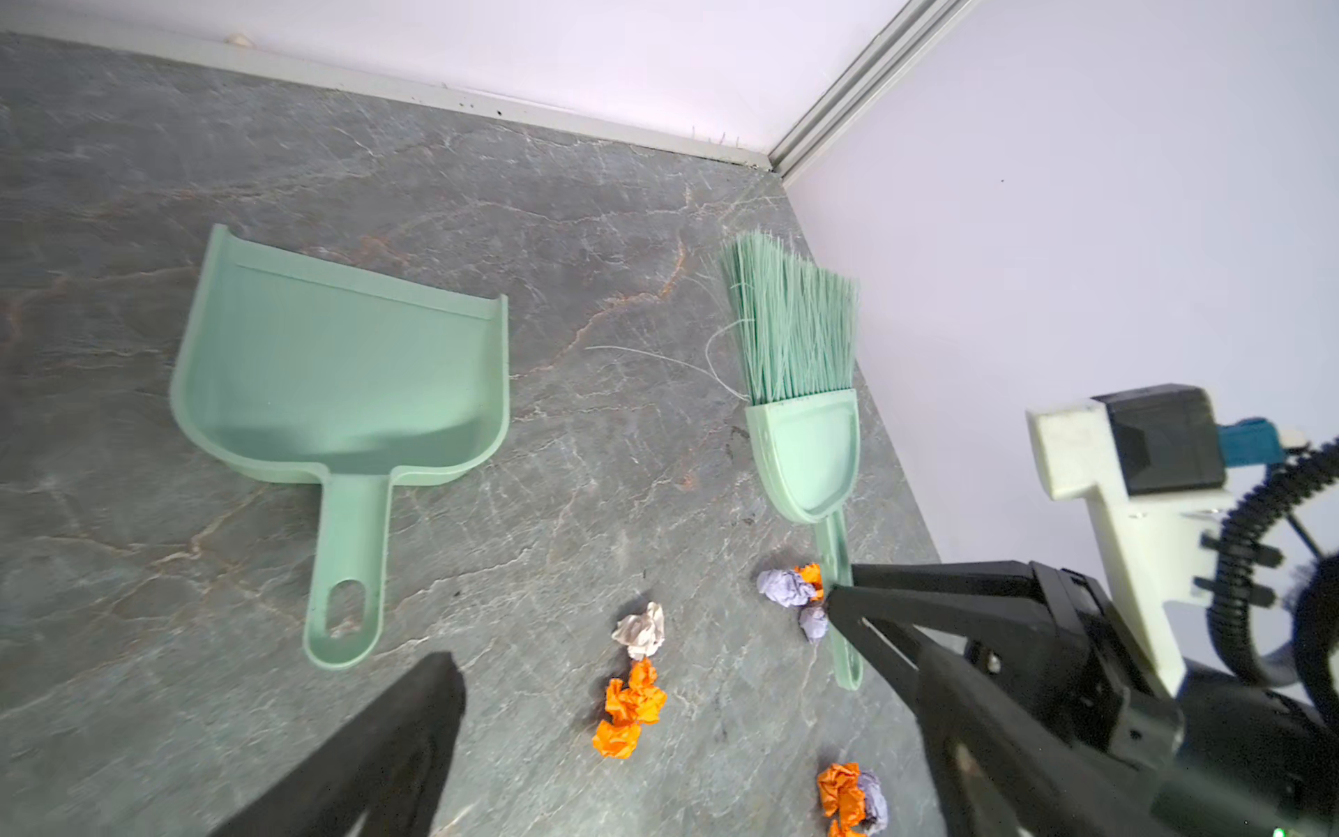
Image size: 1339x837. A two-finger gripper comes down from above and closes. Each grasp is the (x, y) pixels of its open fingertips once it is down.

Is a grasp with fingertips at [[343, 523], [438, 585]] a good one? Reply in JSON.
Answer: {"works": false, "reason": "finger_hits_object"}

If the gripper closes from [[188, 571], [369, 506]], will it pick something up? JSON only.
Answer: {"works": false, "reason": "finger_hits_object"}

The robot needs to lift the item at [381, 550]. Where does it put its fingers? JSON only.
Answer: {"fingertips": [[285, 534], [414, 534]]}

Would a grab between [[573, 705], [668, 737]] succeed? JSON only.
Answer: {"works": true}

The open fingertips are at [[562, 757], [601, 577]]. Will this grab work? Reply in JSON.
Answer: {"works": false, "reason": "misses"}

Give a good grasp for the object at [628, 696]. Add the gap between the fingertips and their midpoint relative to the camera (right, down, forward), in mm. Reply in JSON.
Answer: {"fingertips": [[610, 767], [647, 594]], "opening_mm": 90, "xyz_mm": [-29, 151, 291]}

